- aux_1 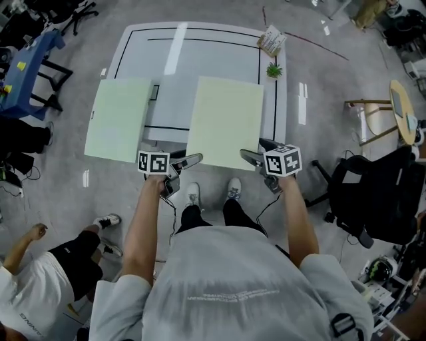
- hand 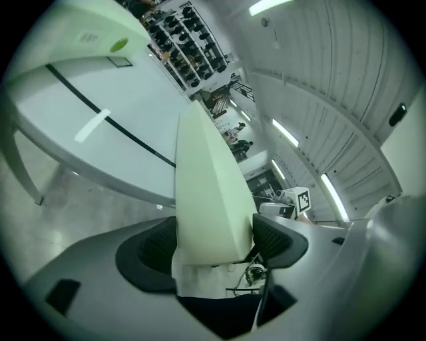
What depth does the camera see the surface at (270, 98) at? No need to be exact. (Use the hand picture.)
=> 2.9 m
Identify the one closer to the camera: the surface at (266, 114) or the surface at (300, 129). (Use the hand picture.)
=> the surface at (300, 129)
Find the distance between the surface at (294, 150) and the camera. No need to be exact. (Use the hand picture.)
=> 2.8 m
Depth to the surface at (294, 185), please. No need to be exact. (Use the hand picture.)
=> 4.0 m
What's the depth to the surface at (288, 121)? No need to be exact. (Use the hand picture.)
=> 2.6 m
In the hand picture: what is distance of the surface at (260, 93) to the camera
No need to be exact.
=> 3.2 m
